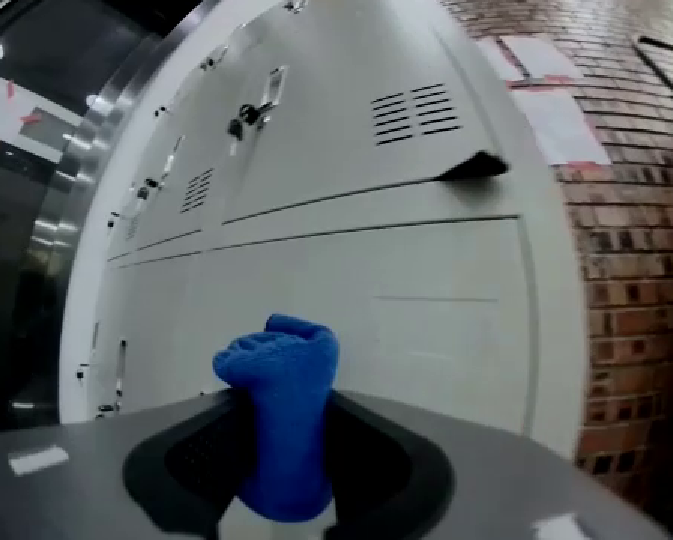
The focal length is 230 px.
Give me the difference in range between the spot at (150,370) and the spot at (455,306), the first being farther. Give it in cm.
10.5 cm

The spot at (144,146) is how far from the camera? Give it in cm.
59.1 cm

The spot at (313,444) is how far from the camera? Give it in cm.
8.6 cm

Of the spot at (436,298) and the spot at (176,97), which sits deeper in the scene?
the spot at (176,97)

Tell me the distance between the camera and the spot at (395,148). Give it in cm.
16.5 cm

